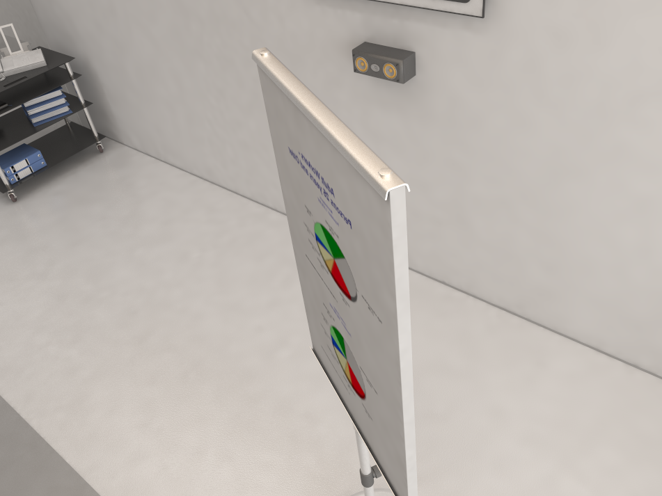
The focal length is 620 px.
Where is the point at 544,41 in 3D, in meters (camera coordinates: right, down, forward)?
(0.85, -0.83, 2.48)

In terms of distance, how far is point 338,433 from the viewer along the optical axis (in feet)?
9.95

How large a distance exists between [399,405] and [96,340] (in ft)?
9.30

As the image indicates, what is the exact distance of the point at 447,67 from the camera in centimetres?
285

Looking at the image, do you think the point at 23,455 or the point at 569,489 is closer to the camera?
the point at 569,489

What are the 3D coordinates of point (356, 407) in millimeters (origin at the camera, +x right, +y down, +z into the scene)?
(74, 458, 1774)

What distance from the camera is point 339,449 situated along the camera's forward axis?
2963 millimetres

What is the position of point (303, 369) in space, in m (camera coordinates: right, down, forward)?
(-0.15, 0.66, 3.36)

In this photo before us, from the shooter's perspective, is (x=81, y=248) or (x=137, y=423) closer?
(x=137, y=423)

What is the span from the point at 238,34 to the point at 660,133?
2369mm

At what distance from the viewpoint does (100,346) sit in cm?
365

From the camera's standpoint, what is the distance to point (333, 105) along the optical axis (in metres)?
3.48

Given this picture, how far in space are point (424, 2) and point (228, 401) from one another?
2.17m

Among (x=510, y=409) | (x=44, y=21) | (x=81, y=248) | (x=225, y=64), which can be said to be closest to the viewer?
(x=510, y=409)

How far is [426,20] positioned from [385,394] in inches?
76.6

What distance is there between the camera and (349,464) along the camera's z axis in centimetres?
290

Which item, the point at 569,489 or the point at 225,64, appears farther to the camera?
the point at 225,64

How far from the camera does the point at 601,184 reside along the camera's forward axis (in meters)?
2.68

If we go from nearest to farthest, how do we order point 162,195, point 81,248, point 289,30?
point 289,30, point 81,248, point 162,195

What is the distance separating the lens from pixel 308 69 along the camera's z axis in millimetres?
3447

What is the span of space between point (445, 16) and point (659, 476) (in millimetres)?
2211

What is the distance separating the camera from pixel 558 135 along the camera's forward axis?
2678mm

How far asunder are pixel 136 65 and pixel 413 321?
2845mm
